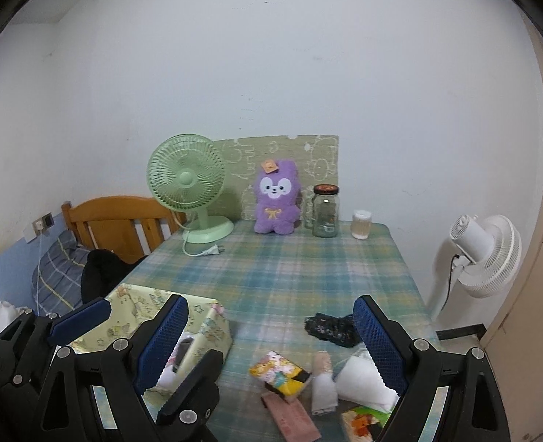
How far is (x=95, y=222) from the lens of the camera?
0.920 metres

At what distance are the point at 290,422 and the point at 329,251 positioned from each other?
422 millimetres

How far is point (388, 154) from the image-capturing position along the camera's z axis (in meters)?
0.606

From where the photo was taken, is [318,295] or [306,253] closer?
[318,295]

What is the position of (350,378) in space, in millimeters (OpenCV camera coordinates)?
(101, 197, 222)

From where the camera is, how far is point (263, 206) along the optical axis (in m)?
0.650

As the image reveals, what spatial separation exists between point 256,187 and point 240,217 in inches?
6.27

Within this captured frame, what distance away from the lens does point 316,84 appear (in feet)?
1.857

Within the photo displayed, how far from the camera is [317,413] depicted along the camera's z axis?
0.194 m

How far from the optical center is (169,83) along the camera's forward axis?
2.048ft

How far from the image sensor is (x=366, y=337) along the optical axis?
90 millimetres

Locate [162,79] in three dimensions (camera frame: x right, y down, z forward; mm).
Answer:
(-385, -511, 620)

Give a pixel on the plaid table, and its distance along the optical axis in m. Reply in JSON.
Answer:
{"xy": [290, 277], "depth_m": 0.474}

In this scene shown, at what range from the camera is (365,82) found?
20.99 inches

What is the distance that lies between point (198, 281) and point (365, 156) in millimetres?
579

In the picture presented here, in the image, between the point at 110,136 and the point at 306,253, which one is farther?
the point at 110,136

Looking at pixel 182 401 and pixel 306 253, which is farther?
pixel 306 253

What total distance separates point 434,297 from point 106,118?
1.635 metres
